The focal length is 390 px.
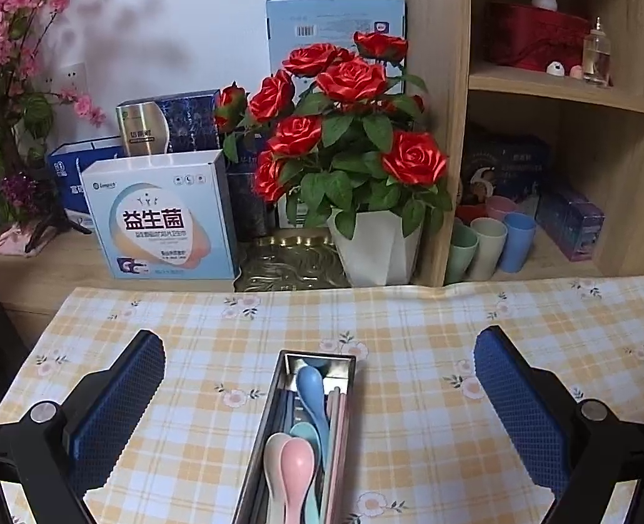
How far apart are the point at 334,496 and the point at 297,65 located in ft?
1.62

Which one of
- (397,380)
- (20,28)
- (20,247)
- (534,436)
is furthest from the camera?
(20,247)

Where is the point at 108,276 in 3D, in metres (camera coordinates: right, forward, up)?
(-0.450, 0.727, -0.040)

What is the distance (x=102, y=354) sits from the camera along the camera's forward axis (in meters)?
0.52

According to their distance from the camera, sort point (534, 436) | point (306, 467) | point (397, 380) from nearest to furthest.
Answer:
point (534, 436) < point (306, 467) < point (397, 380)

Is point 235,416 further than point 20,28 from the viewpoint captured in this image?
No

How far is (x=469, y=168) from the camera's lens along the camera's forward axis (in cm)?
71.2

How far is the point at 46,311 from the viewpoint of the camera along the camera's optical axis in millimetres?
640

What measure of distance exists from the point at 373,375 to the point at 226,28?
73.9 centimetres

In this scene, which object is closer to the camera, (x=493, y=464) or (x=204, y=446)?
(x=493, y=464)

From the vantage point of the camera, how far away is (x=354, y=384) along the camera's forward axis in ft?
1.59

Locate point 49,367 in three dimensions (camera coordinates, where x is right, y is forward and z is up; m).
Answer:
(-0.424, 0.479, -0.178)

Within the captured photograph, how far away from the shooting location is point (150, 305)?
61.5cm

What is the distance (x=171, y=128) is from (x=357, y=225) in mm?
404

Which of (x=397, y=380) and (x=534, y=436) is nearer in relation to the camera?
(x=534, y=436)

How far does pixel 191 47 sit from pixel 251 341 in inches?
25.30

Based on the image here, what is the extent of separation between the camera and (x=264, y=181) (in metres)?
0.52

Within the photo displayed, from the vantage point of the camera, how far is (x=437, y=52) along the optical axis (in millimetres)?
474

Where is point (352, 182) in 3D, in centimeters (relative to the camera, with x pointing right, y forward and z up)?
(3.8, 46.4, 9.7)

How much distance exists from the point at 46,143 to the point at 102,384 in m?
1.08

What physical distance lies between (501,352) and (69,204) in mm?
1041

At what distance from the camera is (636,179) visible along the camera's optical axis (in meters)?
0.54

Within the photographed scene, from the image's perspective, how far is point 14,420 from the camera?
38.6 centimetres
